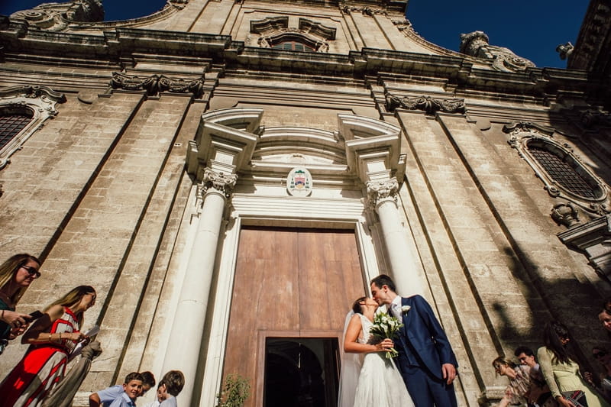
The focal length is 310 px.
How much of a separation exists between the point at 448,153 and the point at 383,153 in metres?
2.00

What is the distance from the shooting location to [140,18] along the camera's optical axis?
10828 mm

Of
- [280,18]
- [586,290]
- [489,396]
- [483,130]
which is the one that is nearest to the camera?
[489,396]

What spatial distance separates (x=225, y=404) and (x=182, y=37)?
9051mm

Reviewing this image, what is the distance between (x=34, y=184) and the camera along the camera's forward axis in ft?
18.6

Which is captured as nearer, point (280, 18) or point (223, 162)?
point (223, 162)

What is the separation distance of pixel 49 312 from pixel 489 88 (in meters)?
11.9

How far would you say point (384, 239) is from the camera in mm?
5500

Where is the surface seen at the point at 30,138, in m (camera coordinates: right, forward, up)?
(-5.94, 6.69, 1.40)

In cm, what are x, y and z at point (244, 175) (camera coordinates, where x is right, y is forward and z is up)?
(-136, 684, 63)

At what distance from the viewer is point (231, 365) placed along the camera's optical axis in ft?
15.1

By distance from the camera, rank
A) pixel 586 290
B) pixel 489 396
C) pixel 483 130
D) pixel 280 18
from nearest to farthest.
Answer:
pixel 489 396
pixel 586 290
pixel 483 130
pixel 280 18

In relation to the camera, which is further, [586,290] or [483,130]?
[483,130]

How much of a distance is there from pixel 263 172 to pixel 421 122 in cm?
436

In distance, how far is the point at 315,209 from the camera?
639 centimetres

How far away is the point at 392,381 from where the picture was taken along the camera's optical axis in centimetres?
280

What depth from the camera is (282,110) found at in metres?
8.46

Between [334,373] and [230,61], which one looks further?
[230,61]

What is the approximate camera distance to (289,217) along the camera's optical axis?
6242 millimetres

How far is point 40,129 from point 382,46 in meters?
10.7

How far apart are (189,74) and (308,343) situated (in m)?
8.28

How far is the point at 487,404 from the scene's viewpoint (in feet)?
12.9

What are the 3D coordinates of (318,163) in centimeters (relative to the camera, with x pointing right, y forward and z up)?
(32, 742, 97)
